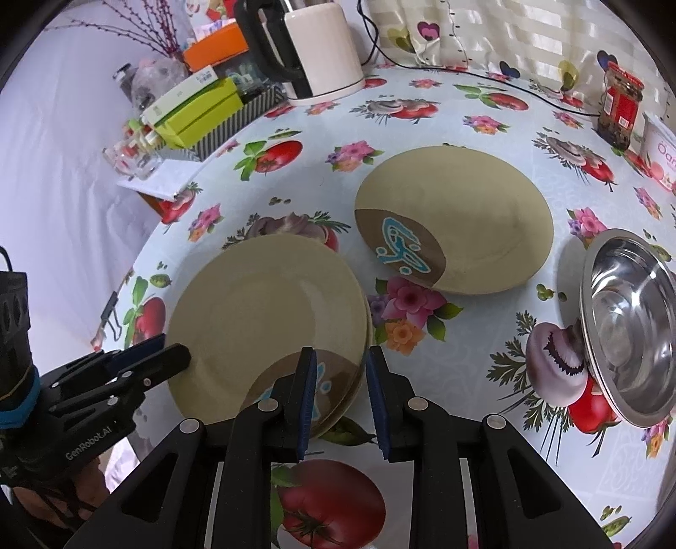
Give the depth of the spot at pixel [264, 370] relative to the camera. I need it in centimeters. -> 15.2
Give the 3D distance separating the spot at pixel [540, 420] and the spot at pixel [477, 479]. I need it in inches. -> 3.5
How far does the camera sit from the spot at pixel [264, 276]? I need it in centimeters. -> 17.7
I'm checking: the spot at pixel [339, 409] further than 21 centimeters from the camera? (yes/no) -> No
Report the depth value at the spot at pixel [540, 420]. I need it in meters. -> 0.101
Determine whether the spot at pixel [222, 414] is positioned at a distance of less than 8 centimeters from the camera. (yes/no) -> No
